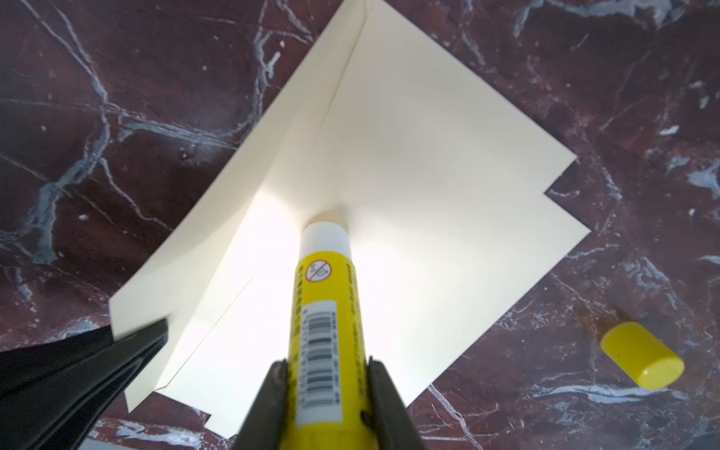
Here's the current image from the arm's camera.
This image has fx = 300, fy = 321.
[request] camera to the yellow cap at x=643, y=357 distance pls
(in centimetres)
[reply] Estimated at 19.6 centimetres.
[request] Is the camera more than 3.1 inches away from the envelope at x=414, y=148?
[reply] yes
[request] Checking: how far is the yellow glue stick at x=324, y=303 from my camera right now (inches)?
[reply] It's roughly 3.9 inches from the lens.
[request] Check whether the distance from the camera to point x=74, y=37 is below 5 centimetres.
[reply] no
